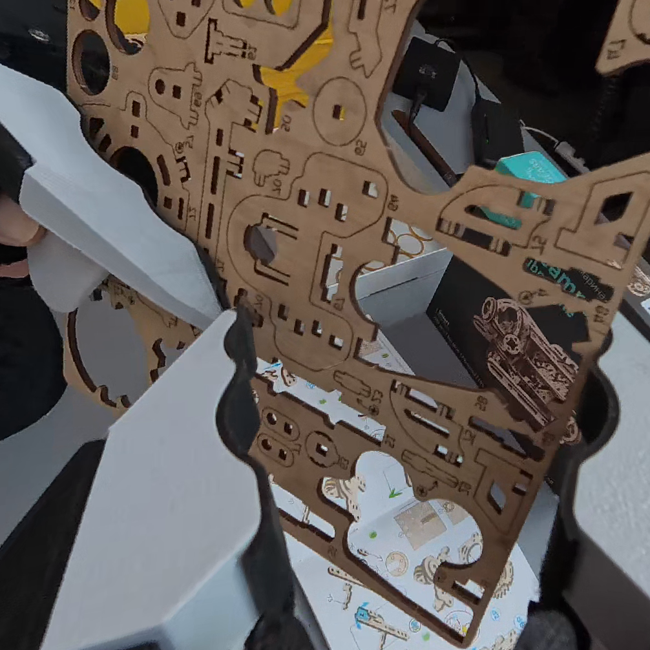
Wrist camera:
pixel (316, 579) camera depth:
32.1 cm
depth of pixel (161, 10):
15.4 cm
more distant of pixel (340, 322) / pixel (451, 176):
pixel (451, 176)
